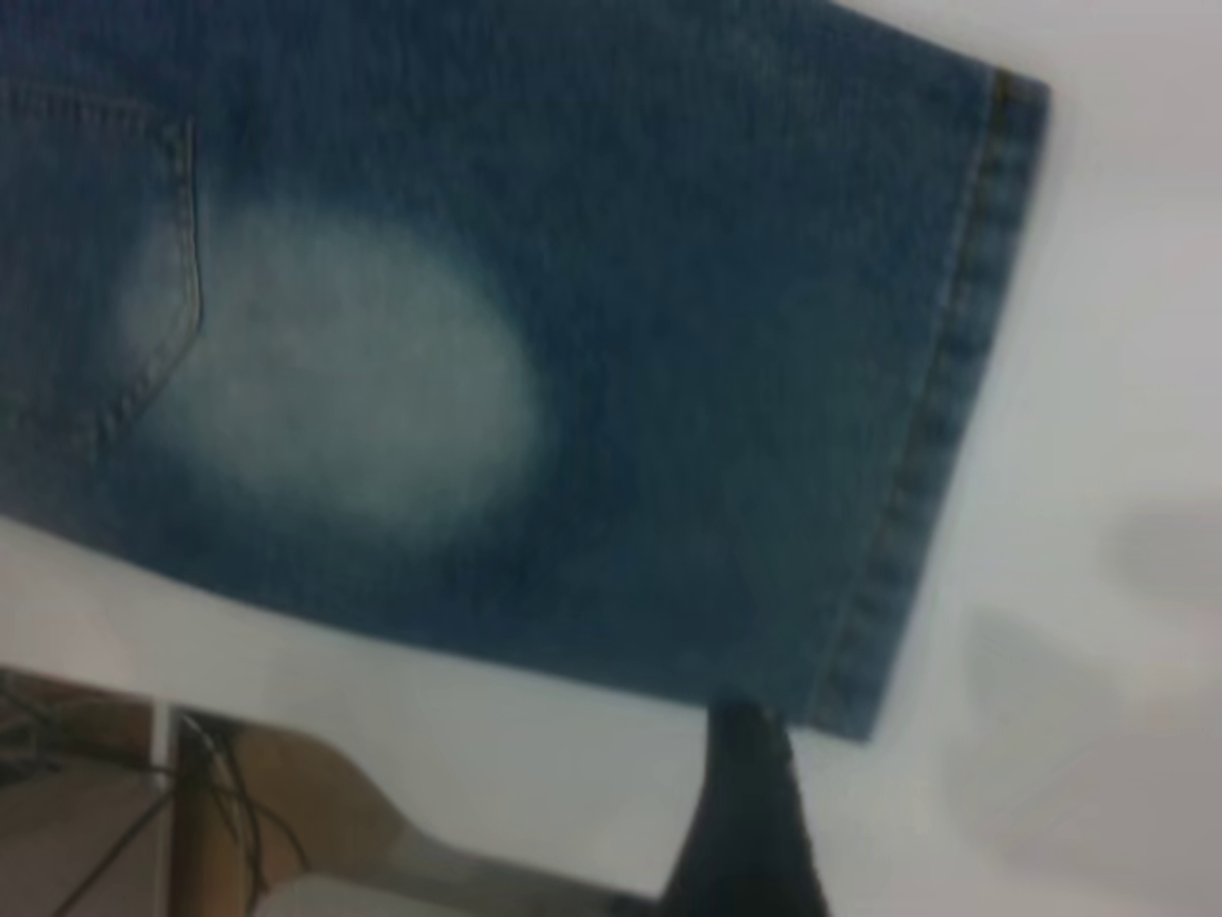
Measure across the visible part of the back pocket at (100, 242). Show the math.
Actual span ≈ 12.5 cm
Edges: (100, 100), (100, 455)
Span in the image = 455 - 100 = 355 px
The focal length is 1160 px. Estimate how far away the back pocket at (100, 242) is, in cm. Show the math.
Distance from the camera = focal length * actual span / span in the image = 1160 * 12.5 / 355 = 40.8 cm
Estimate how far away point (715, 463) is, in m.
0.346
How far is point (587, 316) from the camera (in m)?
0.360
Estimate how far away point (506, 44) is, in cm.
37.1
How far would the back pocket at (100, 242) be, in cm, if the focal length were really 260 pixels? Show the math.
Distance from the camera = focal length * actual span / span in the image = 260 * 12.5 / 355 = 9.2 cm
